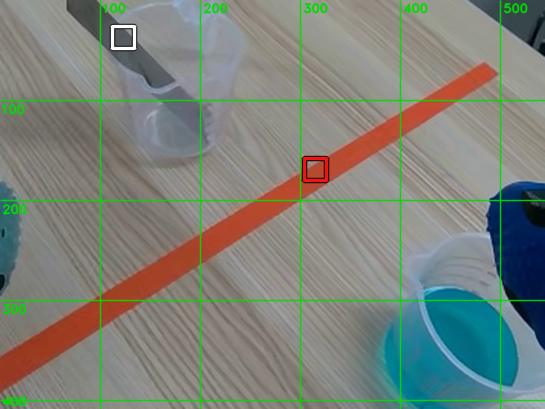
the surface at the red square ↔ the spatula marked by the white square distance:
6.7 in.
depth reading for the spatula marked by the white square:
15.3 in.
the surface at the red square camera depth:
18.0 in.
